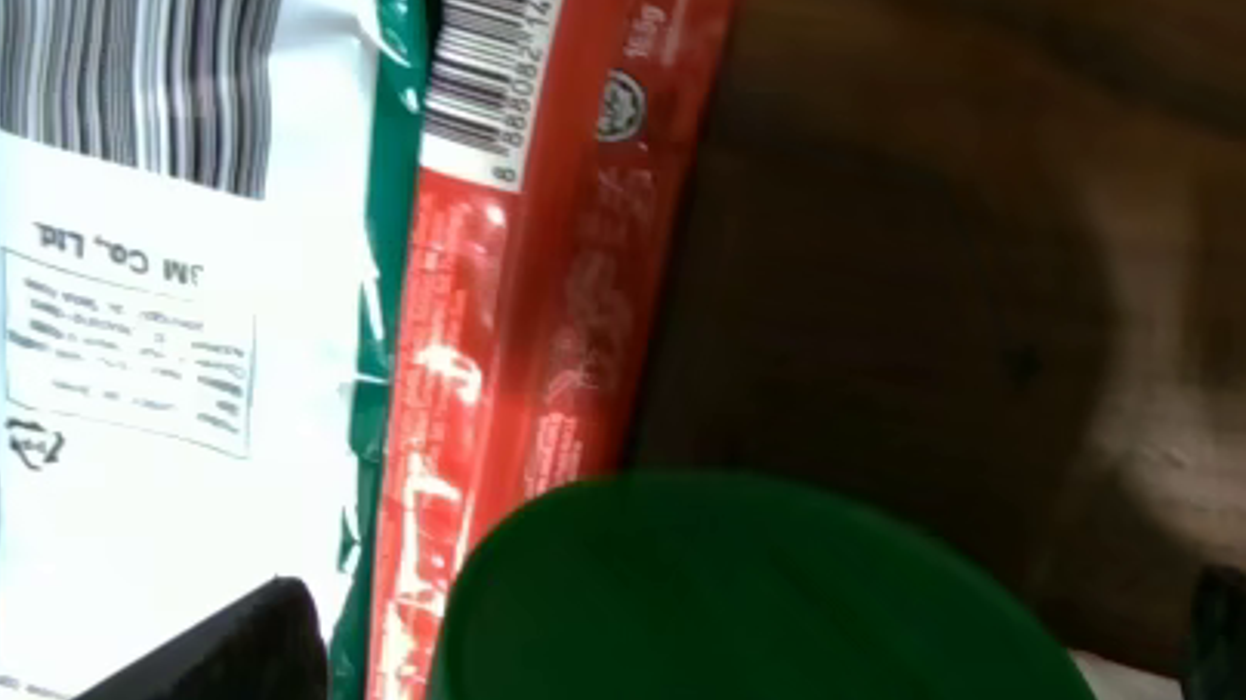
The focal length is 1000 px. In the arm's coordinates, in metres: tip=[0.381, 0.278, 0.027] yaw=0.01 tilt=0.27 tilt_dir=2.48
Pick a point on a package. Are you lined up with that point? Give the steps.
Package: at (90, 50)
Where the gripper would land: (735, 665)
Error right in the picture ~ -0.080 m
Error up in the picture ~ 0.056 m
Picture right, in the arm's axes = (cos(yaw), sin(yaw)) = (cos(0.01), sin(0.01)) = (1.000, 0.010)
Picture up, in the arm's axes = (-sin(yaw), cos(yaw)) = (-0.010, 1.000)
Move = error right * picture right + error up * picture up = -0.080 * (1.000, 0.010) + 0.056 * (-0.010, 1.000) = (-0.081, 0.055) m
Goal = tip + move = (0.381, 0.278) + (-0.081, 0.055) = (0.300, 0.333) m
Length of the move = sqrt((-0.081)**2 + 0.055**2) = 0.098 m
Lined up (within 0.02 m)? 0.098 >= 0.02, so no
